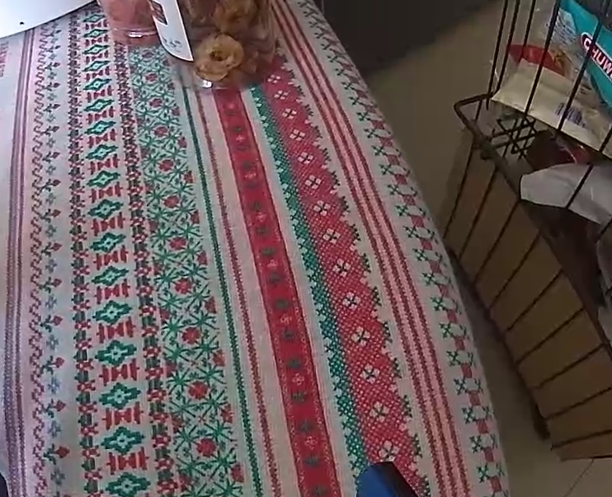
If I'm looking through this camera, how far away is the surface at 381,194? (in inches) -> About 8.7 in
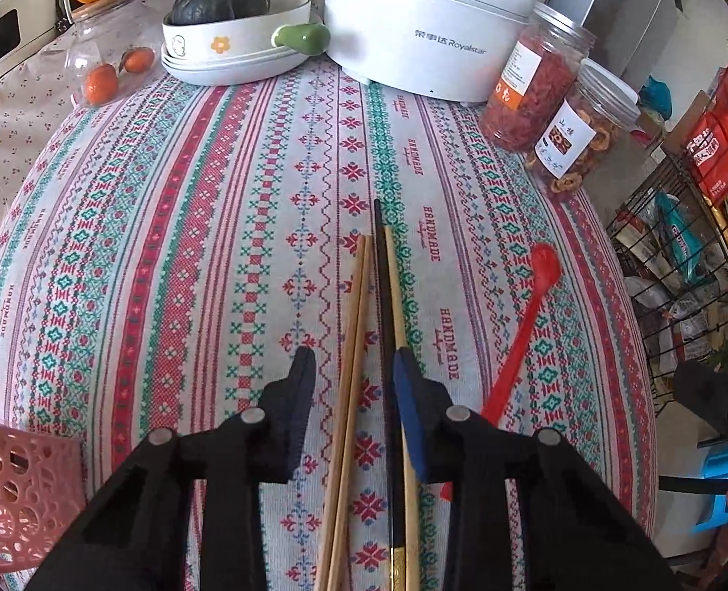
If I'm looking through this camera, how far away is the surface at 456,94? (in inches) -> About 9.2 in
